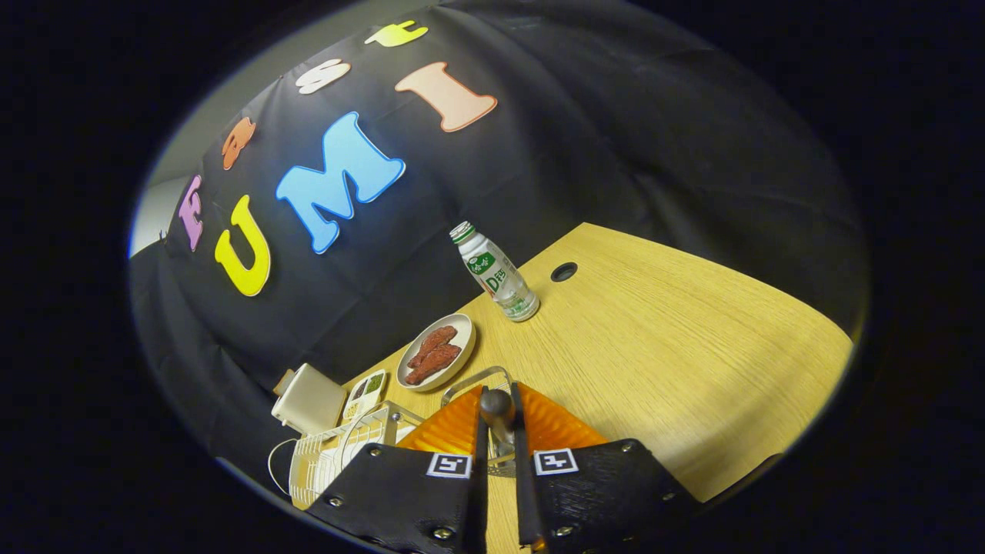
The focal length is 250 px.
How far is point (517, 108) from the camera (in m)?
0.480
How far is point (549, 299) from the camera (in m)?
0.434
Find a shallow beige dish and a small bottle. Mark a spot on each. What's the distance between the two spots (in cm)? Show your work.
Shallow beige dish: pixel (437, 352), depth ≈ 44.8 cm
Small bottle: pixel (496, 273), depth ≈ 37.7 cm
Offset across the image ≈ 20.0 cm
Depth offset = 44.8 - 37.7 = 7.1 cm
Distance = √(offset across the image² + depth offset²) = √(20.0² + 7.1²) = 21.2 cm
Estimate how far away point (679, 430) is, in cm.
12.7
